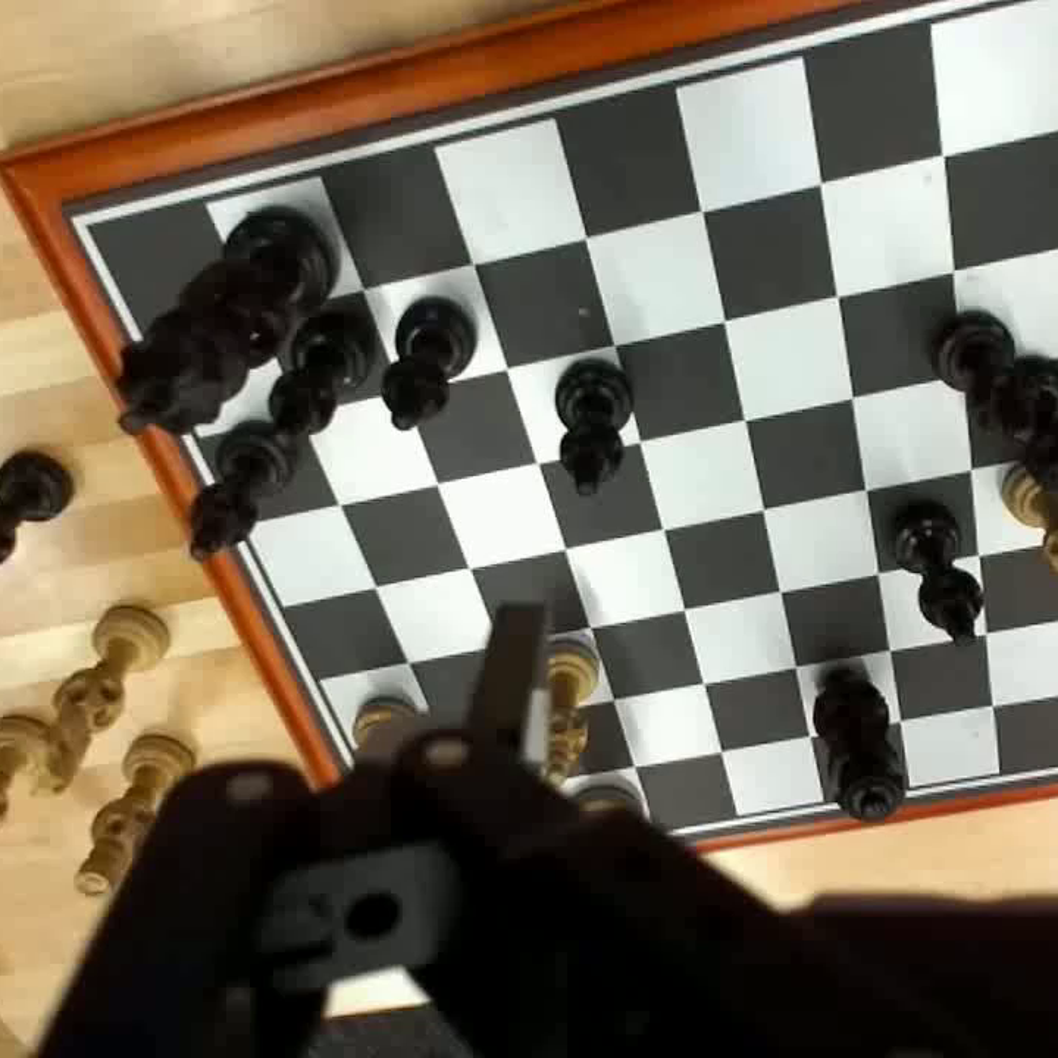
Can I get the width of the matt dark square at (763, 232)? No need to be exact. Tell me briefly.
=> The matt dark square at (763, 232): about 4cm.
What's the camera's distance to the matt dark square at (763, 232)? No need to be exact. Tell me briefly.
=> About 36cm from the camera.
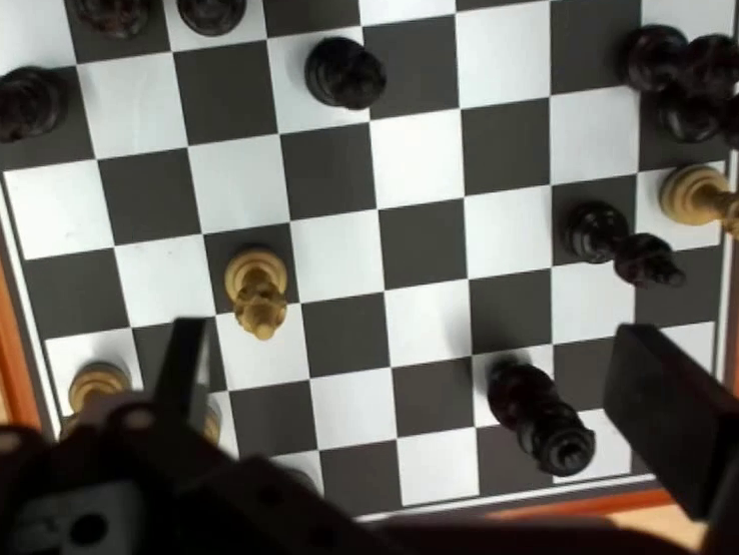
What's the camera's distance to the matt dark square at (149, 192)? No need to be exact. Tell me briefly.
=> About 32cm from the camera.
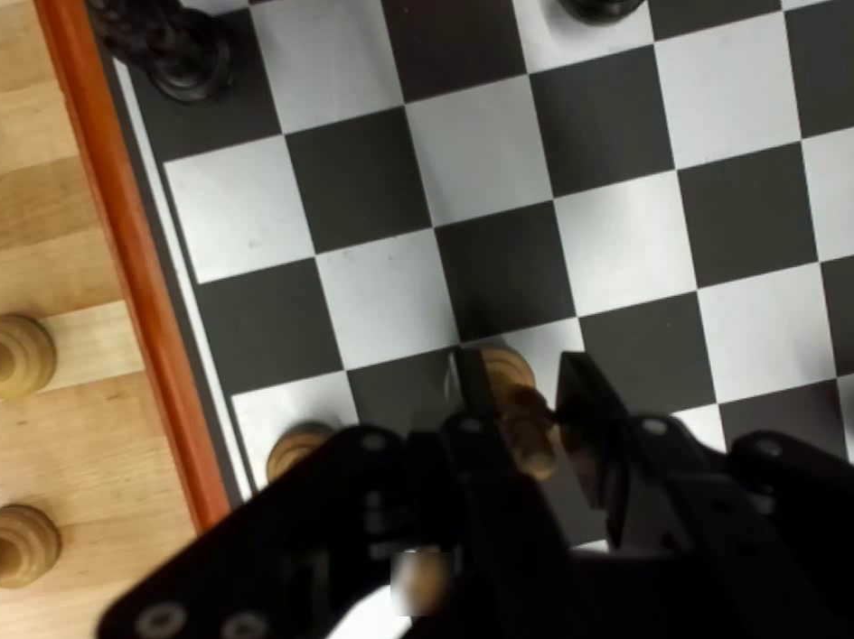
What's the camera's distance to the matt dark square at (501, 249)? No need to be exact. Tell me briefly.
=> About 22cm from the camera.
